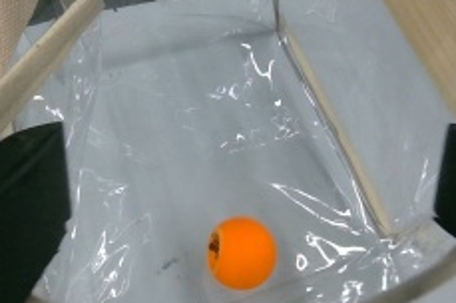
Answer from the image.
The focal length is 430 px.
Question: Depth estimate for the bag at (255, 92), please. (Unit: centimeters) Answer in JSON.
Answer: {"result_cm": 35.6}

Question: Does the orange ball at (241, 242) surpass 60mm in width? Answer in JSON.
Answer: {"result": false}

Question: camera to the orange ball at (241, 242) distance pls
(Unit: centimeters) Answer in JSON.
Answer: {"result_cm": 26.8}

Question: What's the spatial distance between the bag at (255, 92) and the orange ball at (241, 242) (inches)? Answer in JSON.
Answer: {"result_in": 5.2}

